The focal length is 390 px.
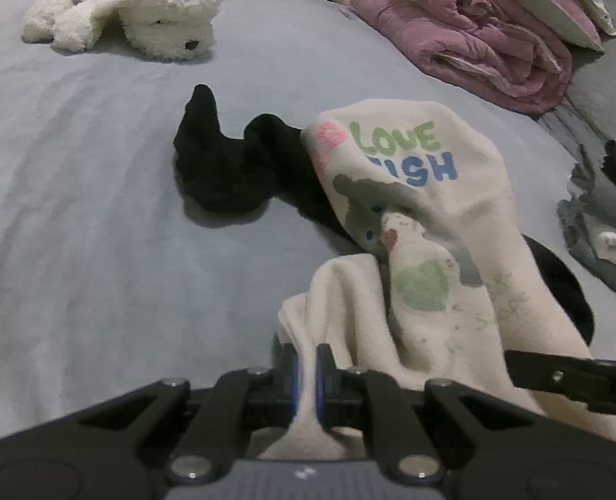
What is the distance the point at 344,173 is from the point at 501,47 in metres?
0.875

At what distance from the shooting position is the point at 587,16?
0.754 meters

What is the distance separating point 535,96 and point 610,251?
72.7 centimetres

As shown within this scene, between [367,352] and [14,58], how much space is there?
0.467 meters

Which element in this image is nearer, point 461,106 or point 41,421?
point 41,421

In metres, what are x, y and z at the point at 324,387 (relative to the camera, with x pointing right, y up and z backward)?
(0.004, -0.038, -0.101)

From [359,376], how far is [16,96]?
0.367m

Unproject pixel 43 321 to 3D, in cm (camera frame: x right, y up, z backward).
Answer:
(-12.6, -3.3, -15.1)

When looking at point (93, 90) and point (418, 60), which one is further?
point (418, 60)

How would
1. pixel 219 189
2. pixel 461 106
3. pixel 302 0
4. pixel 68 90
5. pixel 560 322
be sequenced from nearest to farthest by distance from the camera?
1. pixel 560 322
2. pixel 219 189
3. pixel 68 90
4. pixel 461 106
5. pixel 302 0

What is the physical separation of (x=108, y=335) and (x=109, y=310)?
1.4cm

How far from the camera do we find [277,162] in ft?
0.866

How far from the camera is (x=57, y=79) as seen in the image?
299 millimetres

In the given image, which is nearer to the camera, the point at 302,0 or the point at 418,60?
the point at 418,60

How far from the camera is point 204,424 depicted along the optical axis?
7.1cm

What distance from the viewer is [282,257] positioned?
240mm

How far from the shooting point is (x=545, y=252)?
0.316 metres

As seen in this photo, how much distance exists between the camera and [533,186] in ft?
1.786

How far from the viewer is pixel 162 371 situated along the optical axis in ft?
0.531

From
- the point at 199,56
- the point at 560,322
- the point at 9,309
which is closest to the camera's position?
the point at 9,309

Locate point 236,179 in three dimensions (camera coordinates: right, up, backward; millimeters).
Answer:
(-46, 46, -248)

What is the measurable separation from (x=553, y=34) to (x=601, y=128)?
0.294 m

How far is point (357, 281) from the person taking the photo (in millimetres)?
185
